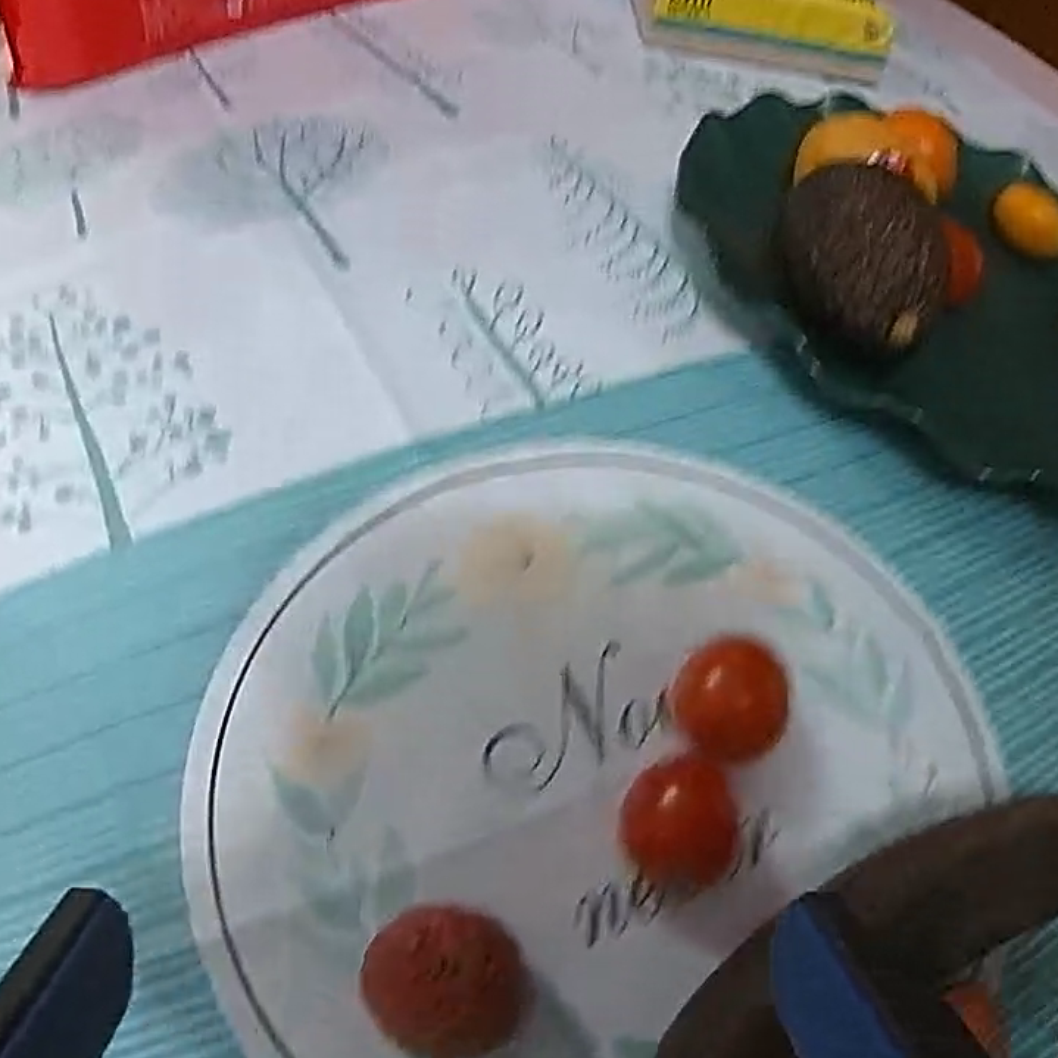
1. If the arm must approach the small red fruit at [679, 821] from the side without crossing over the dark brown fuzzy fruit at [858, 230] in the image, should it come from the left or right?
Left
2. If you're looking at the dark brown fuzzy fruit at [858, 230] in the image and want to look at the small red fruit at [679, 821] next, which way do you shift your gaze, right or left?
Left
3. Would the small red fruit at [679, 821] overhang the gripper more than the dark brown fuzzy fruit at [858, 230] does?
No
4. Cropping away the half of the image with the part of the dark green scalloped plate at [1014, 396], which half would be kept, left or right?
Left
